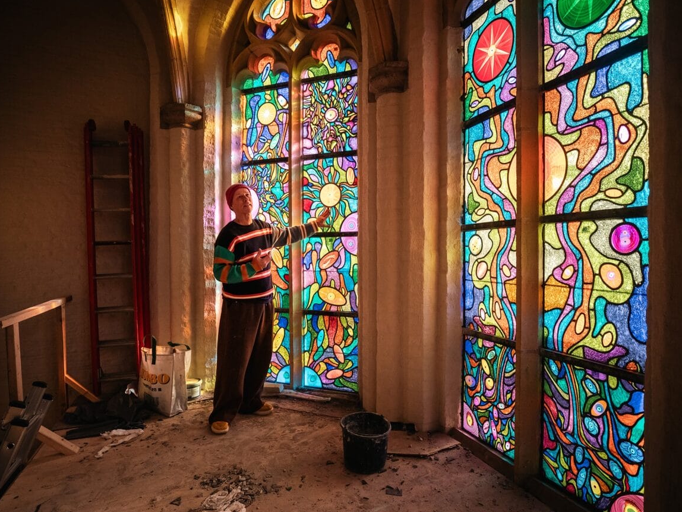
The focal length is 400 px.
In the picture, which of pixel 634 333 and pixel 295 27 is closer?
pixel 634 333

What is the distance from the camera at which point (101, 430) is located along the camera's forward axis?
10.3ft

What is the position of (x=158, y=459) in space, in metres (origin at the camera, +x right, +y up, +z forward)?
(-1.26, -1.40, 2.71)

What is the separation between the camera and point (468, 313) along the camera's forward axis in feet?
10.0

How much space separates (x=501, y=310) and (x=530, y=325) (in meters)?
0.30

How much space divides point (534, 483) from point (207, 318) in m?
3.07

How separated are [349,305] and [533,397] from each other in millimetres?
1779

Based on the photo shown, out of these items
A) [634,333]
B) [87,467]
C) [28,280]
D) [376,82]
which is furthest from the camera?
[28,280]

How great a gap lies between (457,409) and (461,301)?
32.7 inches

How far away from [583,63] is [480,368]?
1967mm

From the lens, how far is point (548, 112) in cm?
239

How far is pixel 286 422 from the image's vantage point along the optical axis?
3.34 metres

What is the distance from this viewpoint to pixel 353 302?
382cm

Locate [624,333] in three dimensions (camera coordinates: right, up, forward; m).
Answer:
(1.31, -0.36, 1.96)

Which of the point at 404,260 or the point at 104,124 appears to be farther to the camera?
the point at 104,124

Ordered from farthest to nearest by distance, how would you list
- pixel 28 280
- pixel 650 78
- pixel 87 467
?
pixel 28 280
pixel 87 467
pixel 650 78

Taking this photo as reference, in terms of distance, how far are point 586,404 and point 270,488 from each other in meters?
1.81

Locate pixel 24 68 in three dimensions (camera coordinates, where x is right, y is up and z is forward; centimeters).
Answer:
(-317, 188, 387)

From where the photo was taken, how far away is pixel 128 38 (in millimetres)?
4126

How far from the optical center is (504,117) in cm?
268

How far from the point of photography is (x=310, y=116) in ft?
13.1

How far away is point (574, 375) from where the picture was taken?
2229 mm

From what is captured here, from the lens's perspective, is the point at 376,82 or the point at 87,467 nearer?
the point at 87,467
